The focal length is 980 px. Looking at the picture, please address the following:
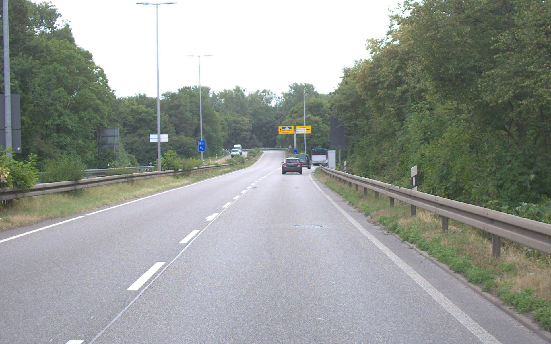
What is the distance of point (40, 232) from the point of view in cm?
1922

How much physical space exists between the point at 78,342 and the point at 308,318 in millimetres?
2319

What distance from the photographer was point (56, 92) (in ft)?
259

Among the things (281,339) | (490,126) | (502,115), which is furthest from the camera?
(490,126)

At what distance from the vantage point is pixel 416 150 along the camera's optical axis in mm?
47997

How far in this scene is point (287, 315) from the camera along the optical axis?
951 cm

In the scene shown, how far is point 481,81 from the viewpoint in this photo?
27777mm

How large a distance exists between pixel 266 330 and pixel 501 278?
12.3 feet

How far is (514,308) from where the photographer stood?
964 centimetres

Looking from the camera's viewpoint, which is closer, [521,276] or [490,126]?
[521,276]

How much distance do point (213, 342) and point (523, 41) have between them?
68.6 feet

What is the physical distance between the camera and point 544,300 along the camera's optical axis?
31.5 ft

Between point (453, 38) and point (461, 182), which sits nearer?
point (453, 38)

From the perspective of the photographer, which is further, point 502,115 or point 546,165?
point 546,165

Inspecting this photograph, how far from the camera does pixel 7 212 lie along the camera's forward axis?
74.2 ft

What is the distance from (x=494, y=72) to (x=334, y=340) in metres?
20.6

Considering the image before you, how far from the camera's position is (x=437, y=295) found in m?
10.8

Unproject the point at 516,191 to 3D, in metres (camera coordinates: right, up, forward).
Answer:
(6.53, -0.61, 26.47)

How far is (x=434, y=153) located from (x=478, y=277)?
92.4 feet

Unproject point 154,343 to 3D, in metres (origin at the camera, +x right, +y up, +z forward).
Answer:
(-0.99, -1.45, 8.17)

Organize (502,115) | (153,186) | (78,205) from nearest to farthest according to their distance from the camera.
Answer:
1. (78,205)
2. (502,115)
3. (153,186)

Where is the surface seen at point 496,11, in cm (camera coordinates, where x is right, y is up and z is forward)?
(608, 427, 2686)

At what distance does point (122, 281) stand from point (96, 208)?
620 inches
